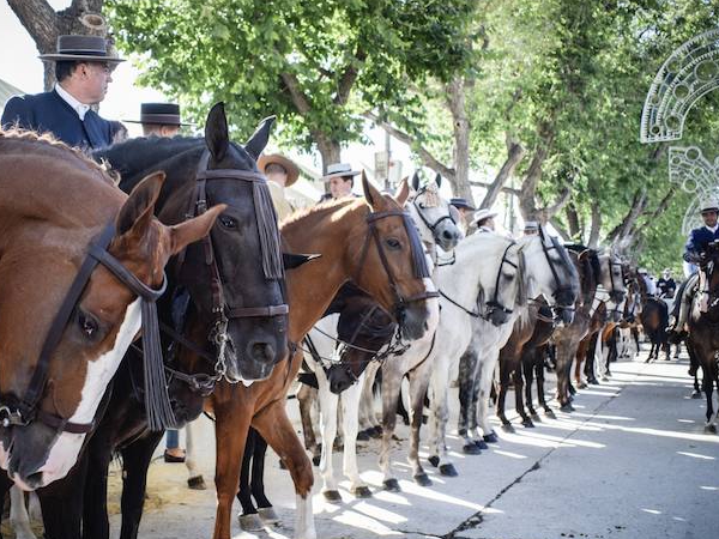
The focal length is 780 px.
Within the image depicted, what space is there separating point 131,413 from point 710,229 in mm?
11939

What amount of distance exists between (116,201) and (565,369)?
12611 mm

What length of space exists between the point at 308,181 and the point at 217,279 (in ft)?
52.7

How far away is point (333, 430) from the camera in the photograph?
7.35m

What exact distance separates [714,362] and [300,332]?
8.53 m

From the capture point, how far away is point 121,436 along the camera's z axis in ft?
12.3

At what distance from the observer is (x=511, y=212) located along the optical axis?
41.3m

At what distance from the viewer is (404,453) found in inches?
373

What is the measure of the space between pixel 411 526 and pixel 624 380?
14.4 m

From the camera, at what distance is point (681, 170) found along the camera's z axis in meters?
30.5

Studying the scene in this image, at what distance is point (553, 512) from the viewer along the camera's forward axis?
672 cm

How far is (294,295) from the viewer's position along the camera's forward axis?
5.40 m

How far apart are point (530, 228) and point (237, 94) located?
6063 mm

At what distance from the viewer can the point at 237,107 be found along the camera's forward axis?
11.6 meters

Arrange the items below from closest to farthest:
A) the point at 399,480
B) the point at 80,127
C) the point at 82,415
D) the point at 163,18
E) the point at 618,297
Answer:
the point at 82,415 → the point at 80,127 → the point at 399,480 → the point at 163,18 → the point at 618,297

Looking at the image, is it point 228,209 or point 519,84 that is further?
point 519,84

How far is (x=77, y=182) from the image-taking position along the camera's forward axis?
2.45 meters

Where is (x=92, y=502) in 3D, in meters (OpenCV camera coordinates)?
(-1.32, 1.15, 3.76)

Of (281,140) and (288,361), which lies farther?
(281,140)

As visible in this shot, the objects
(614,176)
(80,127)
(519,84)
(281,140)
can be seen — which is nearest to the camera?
(80,127)

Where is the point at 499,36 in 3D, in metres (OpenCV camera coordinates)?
(3.64, -6.12, 20.98)

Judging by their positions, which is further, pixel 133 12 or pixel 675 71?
pixel 675 71

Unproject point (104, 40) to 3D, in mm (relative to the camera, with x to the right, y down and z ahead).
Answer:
(-1542, -1391, 4640)
